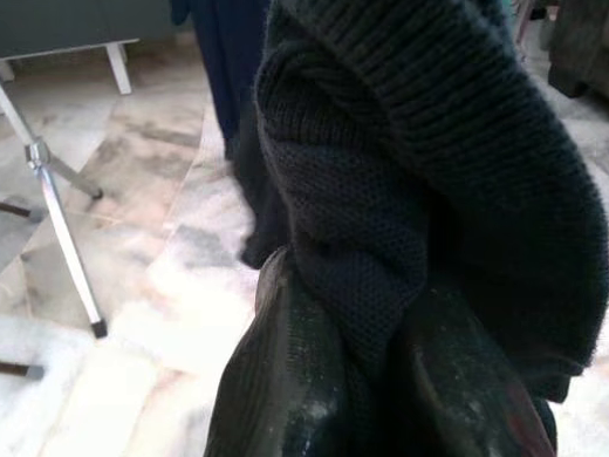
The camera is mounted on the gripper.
**Let me know the depth of point <120, 342>. Measure in inches. Number only.**
36.4

**quick q: point <175, 267> under 74 inches from the cam? (yes/no)**
Yes

**in the picture how much farther away point <70, 315> is than point <369, 124>
Measure in inches. Number only.**
35.6

**Camera distance of point <327, 138> in inches? Number only.**
2.5

